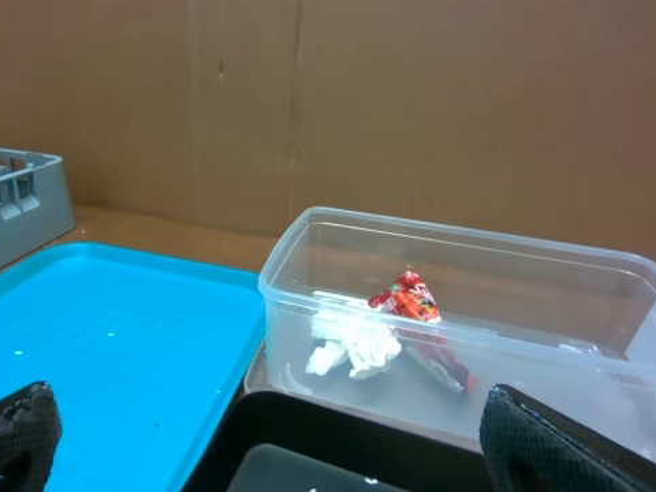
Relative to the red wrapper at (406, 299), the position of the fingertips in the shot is lower.
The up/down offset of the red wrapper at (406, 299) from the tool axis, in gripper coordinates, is 152mm down.
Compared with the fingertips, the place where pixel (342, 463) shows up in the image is lower.
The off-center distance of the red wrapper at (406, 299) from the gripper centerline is 130mm right.
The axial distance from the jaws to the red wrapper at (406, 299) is 291mm.
